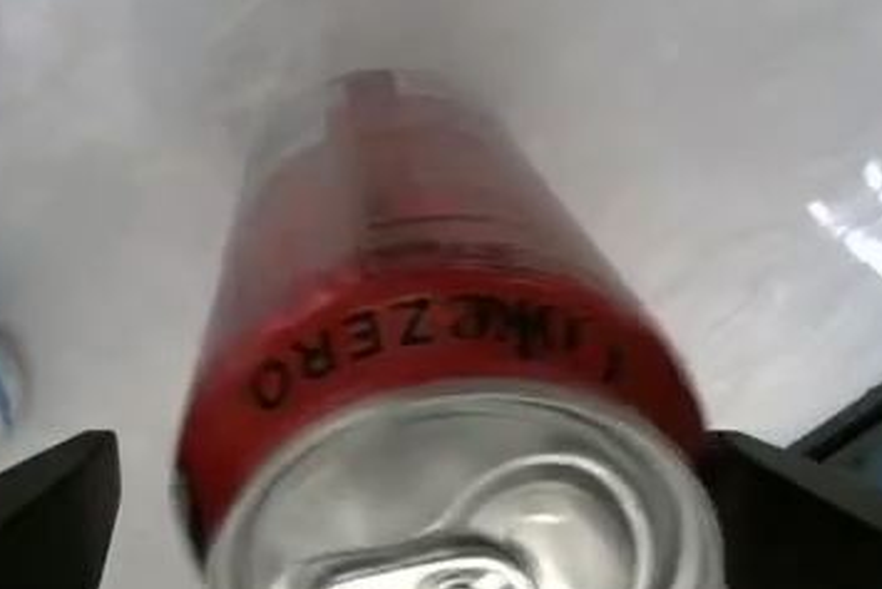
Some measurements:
you're the gripper. is the silver can at (465, 562) less than 1 cm from your fingertips? Answer yes or no.
No.

